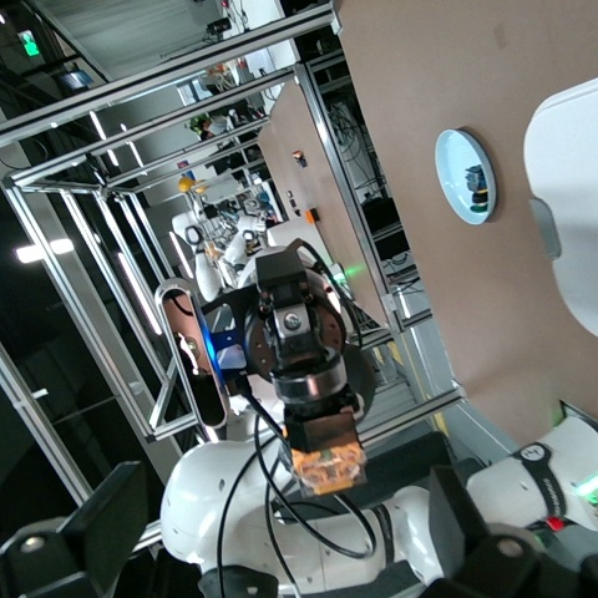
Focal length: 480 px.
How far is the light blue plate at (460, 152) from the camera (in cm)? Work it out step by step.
Actual size: about 17.9 cm
Edges: (452, 129), (479, 223)
Apparent size = sqrt((479 - 452)^2 + (223 - 129)^2) = 98 px
Depth = focal length * actual size / apparent size = 480 * 17.9 / 98 = 87.7 cm
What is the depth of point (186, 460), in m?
0.644
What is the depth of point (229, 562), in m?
0.610
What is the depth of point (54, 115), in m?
1.182
